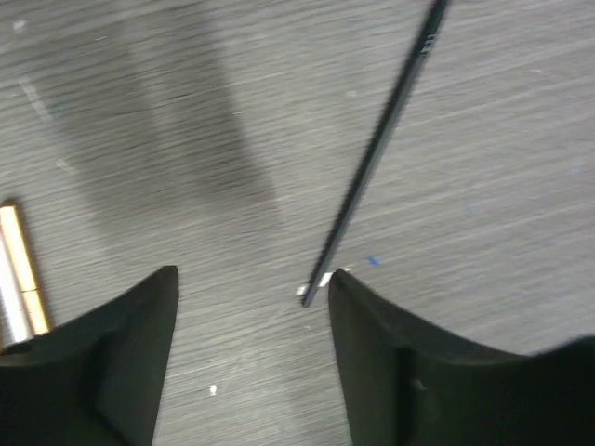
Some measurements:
Point (196, 147) or point (493, 177): which one is farther away from the camera?
Options: point (493, 177) | point (196, 147)
point (493, 177)

Point (40, 124) or point (404, 179): which one is farther away from the camera?
Options: point (40, 124) | point (404, 179)
point (404, 179)

Camera-to-point (515, 147) range?
Options: 3.1 inches | 7.9 inches | 4.9 inches | 1.9 inches
7.9 inches

please estimate depth for point (398, 193)
Options: 16.5 inches | 11.3 inches | 7.7 inches
7.7 inches

Is the separation between point (342, 229) and the camera under 6 inches?
Options: Yes | No
No

How far is it from point (398, 193) over to point (493, 177)?
Options: 1.0 inches | 3.6 inches | 1.9 inches
1.9 inches

Tell me the distance between point (40, 124) and point (196, 147).
Options: 1.1 inches | 2.3 inches
2.3 inches

